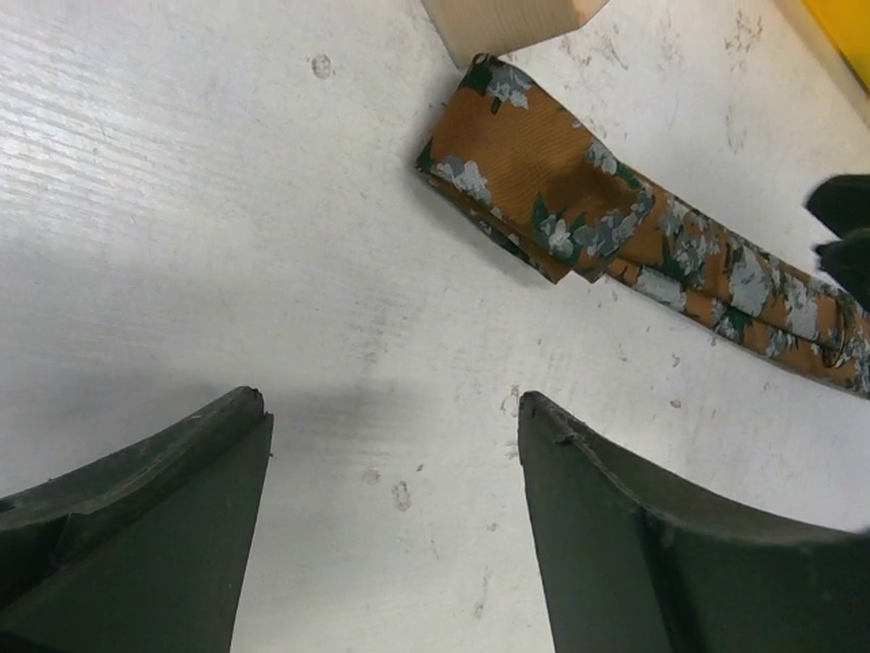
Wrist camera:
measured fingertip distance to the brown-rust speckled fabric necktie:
0.088 metres
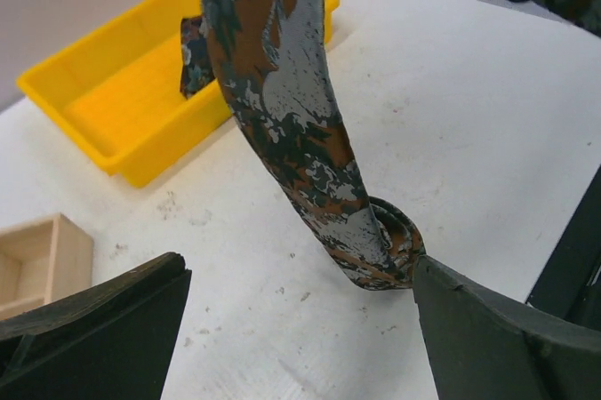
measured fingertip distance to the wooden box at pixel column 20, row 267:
0.396 metres
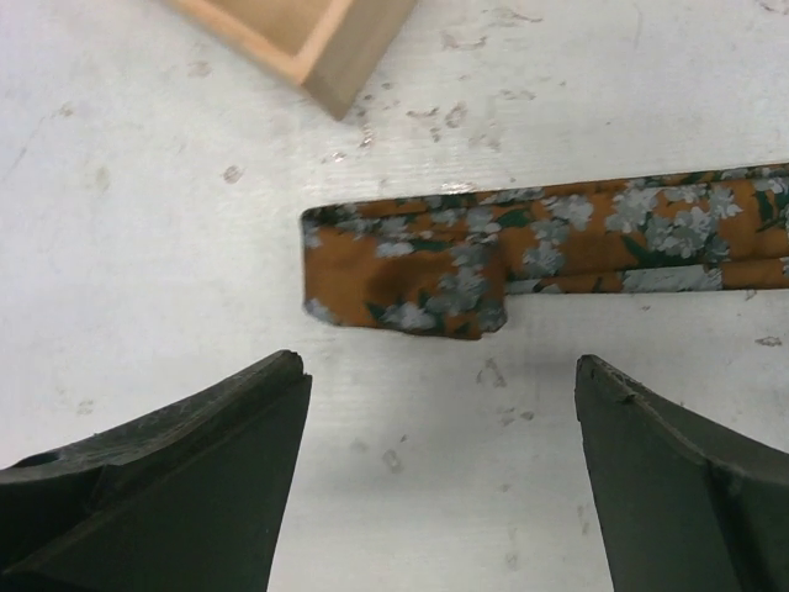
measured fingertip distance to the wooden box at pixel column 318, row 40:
0.112 metres
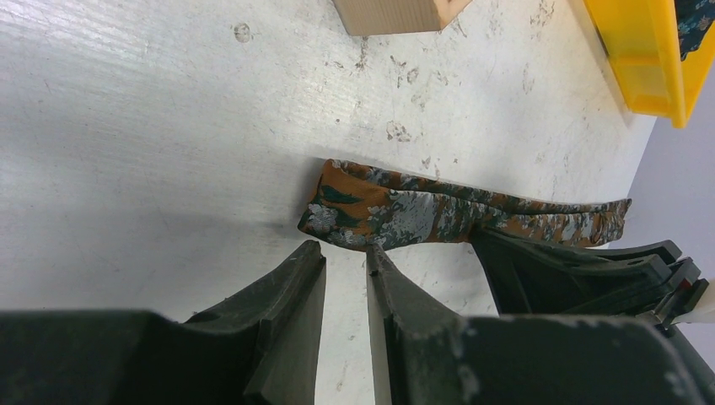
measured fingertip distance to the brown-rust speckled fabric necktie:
0.048 metres
